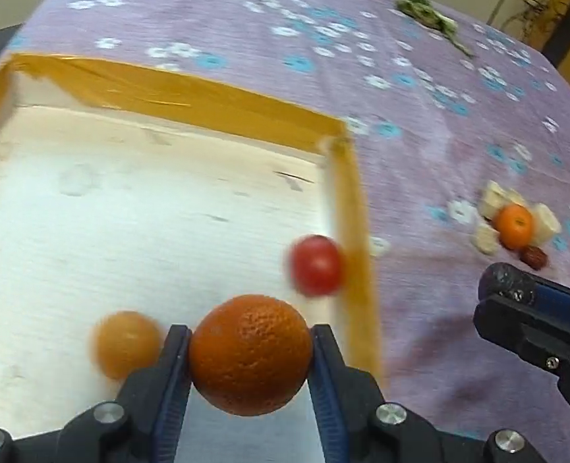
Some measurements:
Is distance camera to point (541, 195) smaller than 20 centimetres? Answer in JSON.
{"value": false}

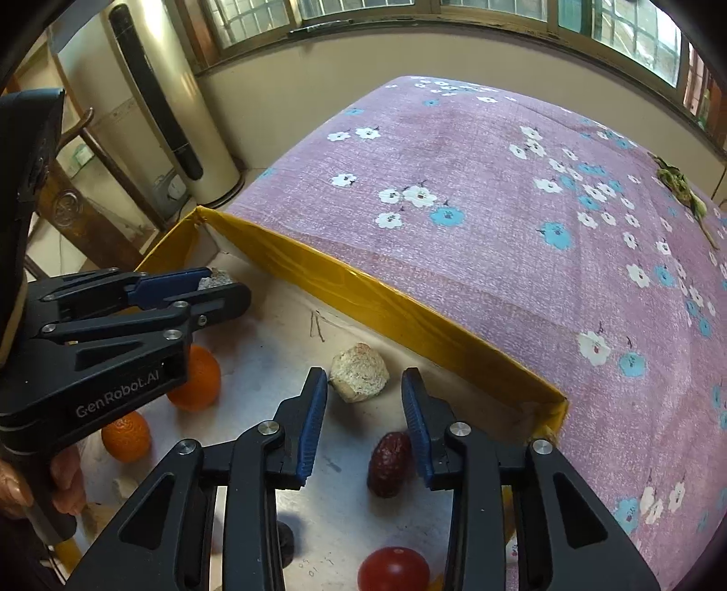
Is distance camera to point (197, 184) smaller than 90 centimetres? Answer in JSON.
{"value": false}

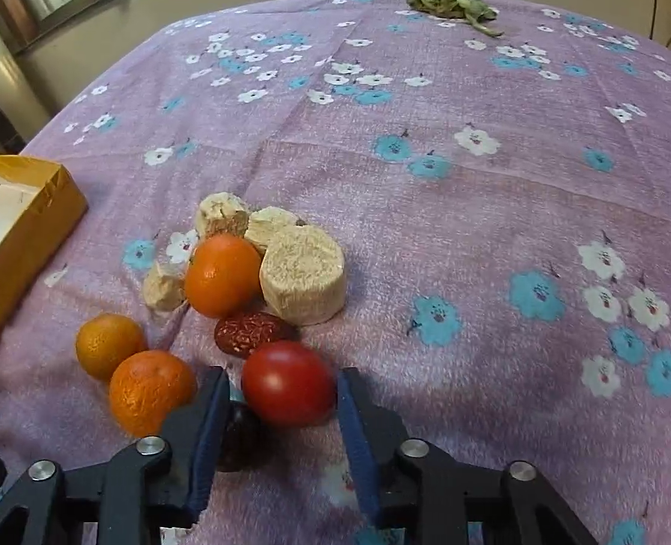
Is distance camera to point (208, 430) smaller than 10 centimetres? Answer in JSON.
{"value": true}

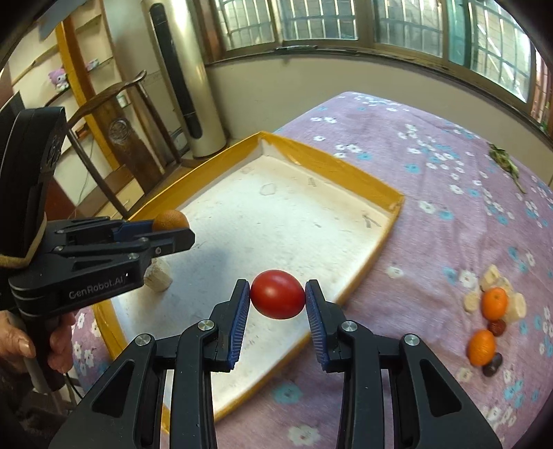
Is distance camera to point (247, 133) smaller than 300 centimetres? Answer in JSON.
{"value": true}

